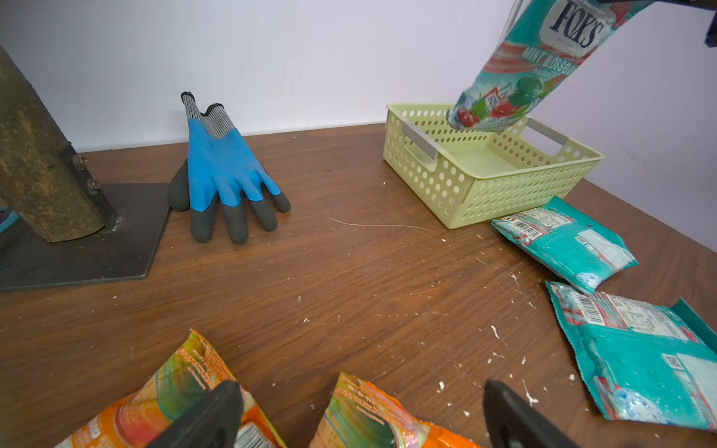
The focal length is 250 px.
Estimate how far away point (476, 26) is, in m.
0.588
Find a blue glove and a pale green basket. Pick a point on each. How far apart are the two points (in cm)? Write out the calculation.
Blue glove: pixel (222, 174), depth ~ 30.4 cm
Pale green basket: pixel (464, 179), depth ~ 29.5 cm
Gap across the image ~ 28.8 cm
Depth gap = 30.4 - 29.5 = 0.9 cm
Straight-line distance = sqrt(gap across the image**2 + depth gap**2) = sqrt(28.8**2 + 0.9**2) = 28.8 cm
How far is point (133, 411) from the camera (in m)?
0.151
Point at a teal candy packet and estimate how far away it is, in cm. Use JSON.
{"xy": [643, 347], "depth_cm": 24.0}
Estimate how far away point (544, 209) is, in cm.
39.0
